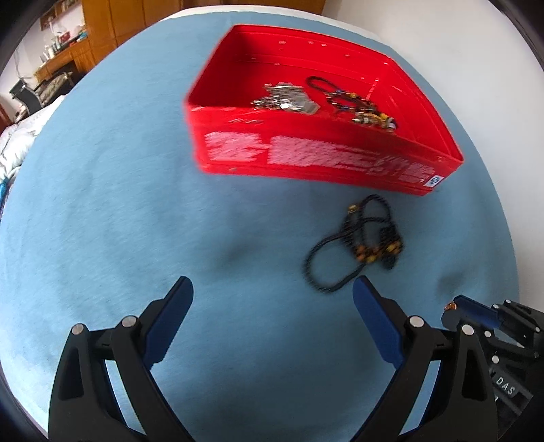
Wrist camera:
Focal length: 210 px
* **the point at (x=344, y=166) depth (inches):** 6.2
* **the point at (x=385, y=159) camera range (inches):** 5.8
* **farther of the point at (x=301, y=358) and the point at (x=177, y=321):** point at (x=301, y=358)
